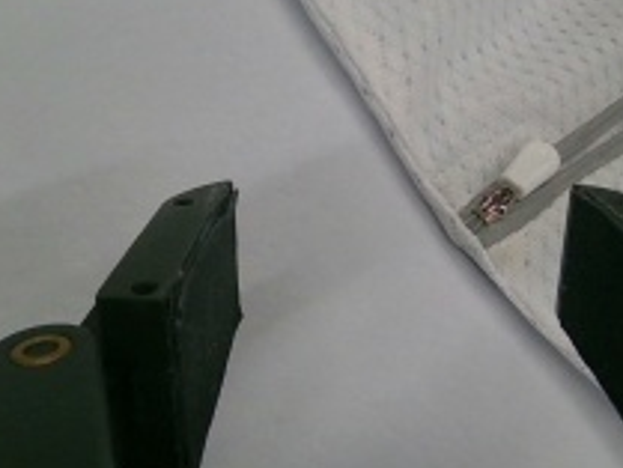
How far into the scene is the spot at pixel <70, 4>, counting from the camera? Roughly is fine. Don't use digits.
Fifteen centimetres.
What's the camera's distance to the spot at pixel <591, 269>? Roughly is fine. Don't use digits.
Ten centimetres.
I'm checking: the spot at pixel <111, 159> further than 23 centimetres from the camera? True or false?
False.
Please report the distance between the lens and the spot at pixel <353, 117>. Roughly is fine. Don't use digits.
Sixteen centimetres.
